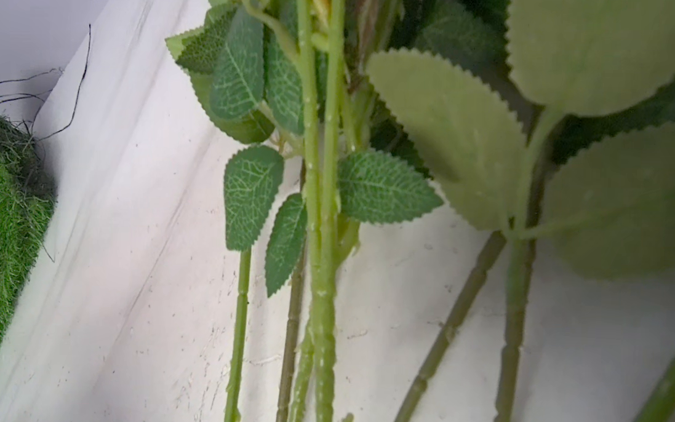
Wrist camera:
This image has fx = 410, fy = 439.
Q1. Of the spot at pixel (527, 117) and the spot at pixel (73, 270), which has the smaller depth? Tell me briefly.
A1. The spot at pixel (527, 117).

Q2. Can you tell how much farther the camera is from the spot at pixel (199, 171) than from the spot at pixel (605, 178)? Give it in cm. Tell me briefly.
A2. Roughly 13cm.

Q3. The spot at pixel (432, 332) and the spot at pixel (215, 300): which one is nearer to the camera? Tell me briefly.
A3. The spot at pixel (432, 332) is nearer.

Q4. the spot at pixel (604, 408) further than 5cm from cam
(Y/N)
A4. Y

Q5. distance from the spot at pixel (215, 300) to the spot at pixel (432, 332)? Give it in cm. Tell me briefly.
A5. 12cm

